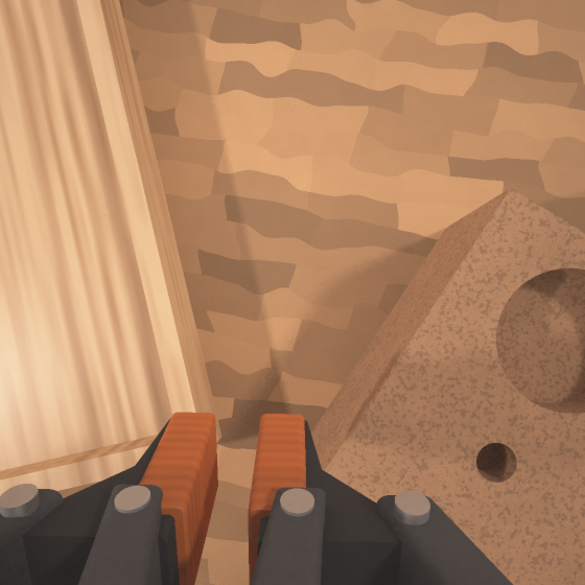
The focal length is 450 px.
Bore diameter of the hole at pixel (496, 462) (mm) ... 9
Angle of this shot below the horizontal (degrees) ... 86
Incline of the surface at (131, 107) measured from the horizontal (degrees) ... 90
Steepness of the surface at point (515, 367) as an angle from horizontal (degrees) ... 0
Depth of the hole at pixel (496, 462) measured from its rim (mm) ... 10
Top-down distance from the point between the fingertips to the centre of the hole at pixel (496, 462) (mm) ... 56
